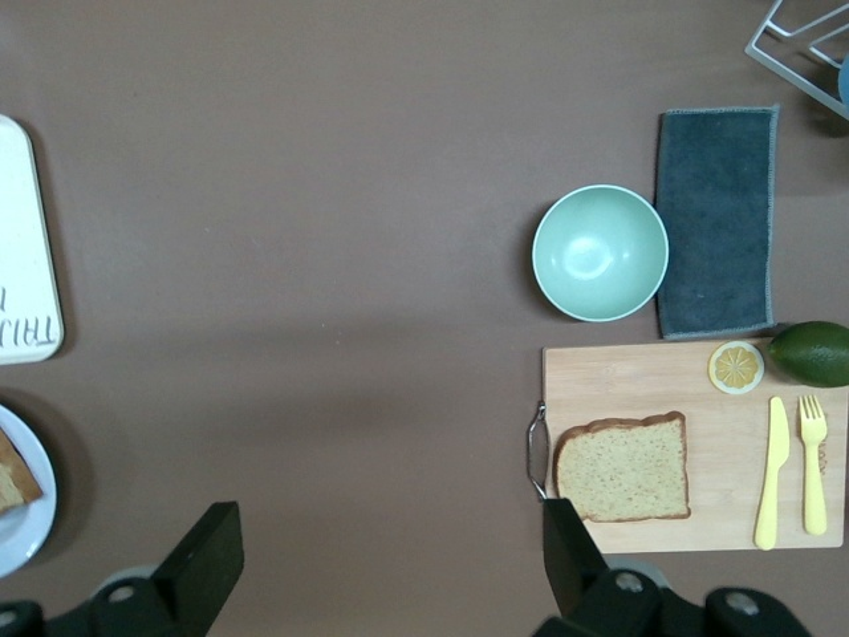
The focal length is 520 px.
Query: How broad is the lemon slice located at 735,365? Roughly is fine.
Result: 2 inches
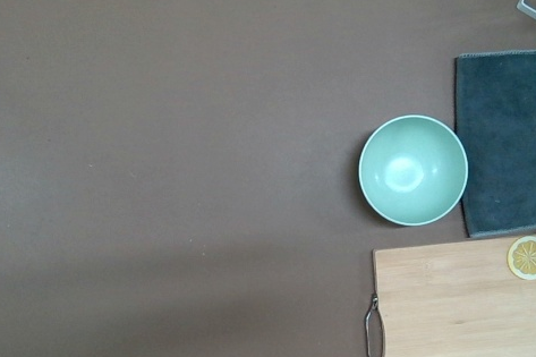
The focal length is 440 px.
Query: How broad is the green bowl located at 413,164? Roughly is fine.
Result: 5 inches
